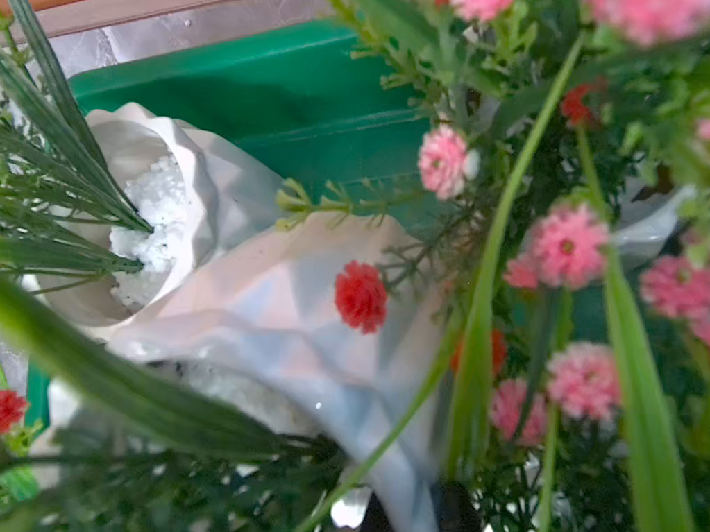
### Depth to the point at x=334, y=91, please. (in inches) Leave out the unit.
8.8

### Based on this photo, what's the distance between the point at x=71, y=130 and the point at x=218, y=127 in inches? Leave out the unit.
3.7

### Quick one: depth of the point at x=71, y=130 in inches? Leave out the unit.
6.8

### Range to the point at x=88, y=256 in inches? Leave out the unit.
7.4

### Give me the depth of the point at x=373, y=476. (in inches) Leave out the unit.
3.3

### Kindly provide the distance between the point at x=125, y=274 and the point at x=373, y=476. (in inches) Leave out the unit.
6.3

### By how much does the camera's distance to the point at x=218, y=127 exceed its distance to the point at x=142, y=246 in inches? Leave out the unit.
2.1

